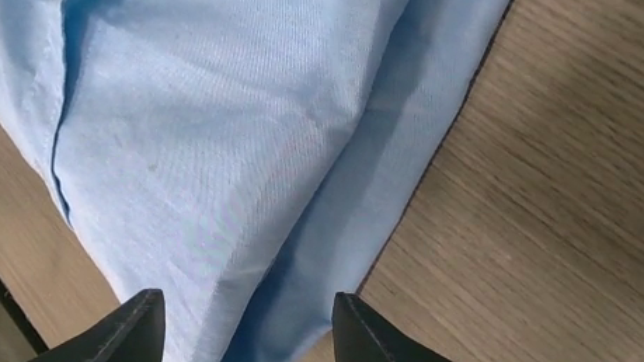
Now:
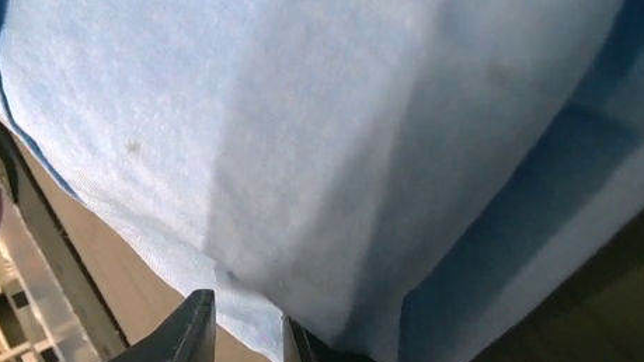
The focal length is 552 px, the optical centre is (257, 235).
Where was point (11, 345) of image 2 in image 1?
out of view
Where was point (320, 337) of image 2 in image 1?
on the gripper
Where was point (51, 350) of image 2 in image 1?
out of view
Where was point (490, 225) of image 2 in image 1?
[347, 151]
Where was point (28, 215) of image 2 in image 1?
out of view
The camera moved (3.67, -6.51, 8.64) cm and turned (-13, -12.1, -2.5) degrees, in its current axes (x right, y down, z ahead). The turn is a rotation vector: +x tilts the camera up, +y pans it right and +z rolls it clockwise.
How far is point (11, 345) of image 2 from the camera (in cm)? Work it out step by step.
Same point in image 1: out of view, so can't triangulate
Depth ≈ 359.7 cm
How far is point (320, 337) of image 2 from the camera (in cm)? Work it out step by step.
Same point in image 1: it moves with the camera, so can't triangulate
Depth ≈ 10.5 cm
